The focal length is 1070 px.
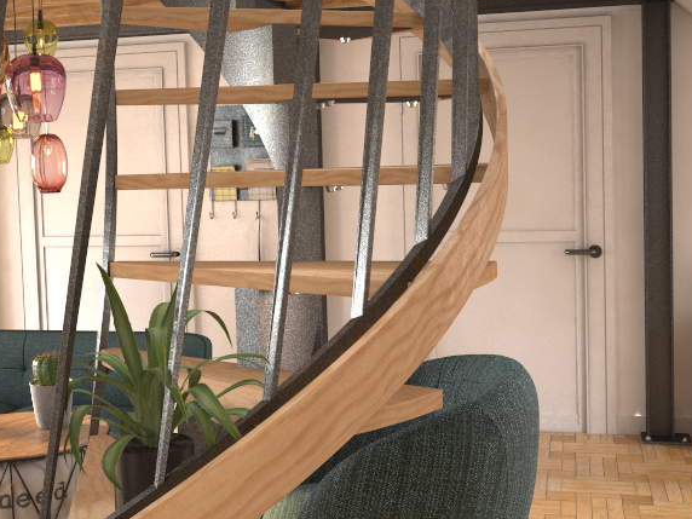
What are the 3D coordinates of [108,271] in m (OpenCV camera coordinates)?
(-0.63, 0.03, 2.81)

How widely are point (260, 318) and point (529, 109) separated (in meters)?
3.84

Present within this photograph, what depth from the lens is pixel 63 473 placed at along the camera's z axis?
3719mm

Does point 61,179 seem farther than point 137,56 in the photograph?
No

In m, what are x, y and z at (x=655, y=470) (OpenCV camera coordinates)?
(1.51, 1.03, 5.41)

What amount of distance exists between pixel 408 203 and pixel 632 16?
1.58 metres

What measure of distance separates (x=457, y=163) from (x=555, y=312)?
149 inches

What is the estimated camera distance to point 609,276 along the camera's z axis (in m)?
5.99

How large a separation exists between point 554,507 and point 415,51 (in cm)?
263

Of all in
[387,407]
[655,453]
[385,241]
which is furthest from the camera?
[385,241]

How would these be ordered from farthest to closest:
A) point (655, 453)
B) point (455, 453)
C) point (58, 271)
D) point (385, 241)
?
point (58, 271) > point (385, 241) > point (655, 453) > point (455, 453)

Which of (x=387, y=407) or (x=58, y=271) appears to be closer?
(x=387, y=407)

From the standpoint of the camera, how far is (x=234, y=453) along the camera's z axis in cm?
189

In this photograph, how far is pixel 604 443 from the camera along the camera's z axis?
590 centimetres

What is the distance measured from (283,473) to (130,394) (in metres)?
0.34

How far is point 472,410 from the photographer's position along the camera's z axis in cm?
296

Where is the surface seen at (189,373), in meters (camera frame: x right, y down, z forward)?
(-0.34, 0.24, 2.29)

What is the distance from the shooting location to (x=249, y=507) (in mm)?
1913

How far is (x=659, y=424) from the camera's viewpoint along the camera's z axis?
19.6 feet

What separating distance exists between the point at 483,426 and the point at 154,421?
1154 millimetres

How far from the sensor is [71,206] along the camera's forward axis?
663 cm

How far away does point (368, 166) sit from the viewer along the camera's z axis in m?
2.14
